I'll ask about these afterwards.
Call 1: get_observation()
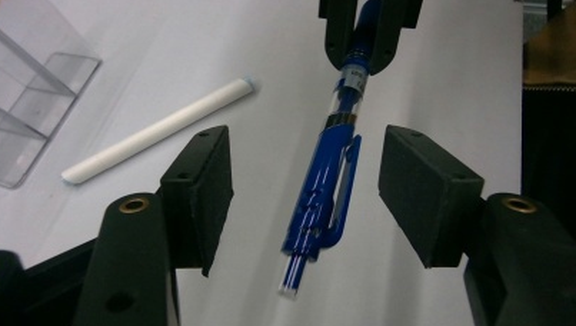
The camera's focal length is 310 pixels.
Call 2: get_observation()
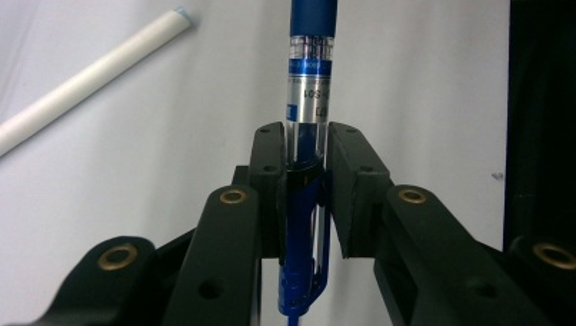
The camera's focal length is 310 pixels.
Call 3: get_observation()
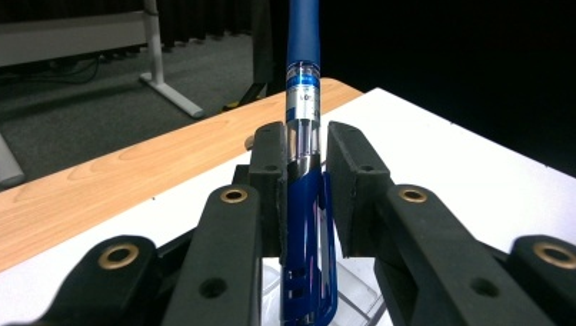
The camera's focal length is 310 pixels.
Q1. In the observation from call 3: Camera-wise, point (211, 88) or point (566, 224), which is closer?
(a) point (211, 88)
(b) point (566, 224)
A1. (b)

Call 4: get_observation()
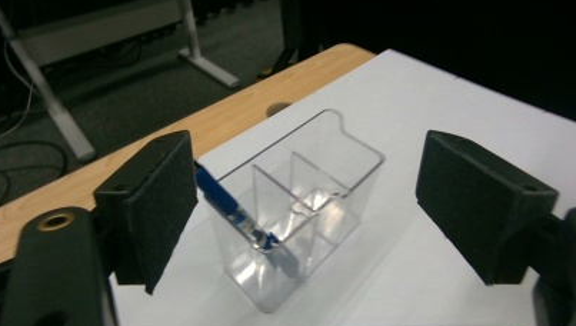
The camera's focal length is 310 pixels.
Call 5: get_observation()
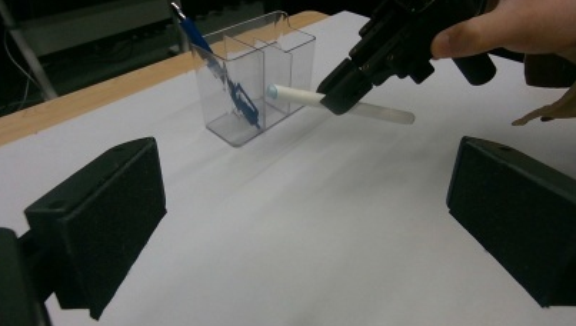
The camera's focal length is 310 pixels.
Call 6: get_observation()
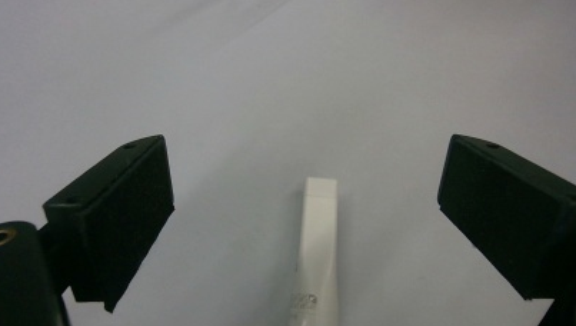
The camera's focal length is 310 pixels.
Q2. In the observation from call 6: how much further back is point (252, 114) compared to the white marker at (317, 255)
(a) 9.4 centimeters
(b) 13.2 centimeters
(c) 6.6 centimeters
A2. (c)

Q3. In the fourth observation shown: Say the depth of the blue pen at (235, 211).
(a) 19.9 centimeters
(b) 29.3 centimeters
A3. (a)

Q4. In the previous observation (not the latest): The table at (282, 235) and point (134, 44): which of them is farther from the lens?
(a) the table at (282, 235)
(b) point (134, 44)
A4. (b)

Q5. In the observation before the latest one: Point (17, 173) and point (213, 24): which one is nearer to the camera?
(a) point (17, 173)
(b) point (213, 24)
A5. (a)

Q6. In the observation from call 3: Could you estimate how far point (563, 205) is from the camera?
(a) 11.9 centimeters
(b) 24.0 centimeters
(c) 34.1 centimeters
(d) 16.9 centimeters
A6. (c)

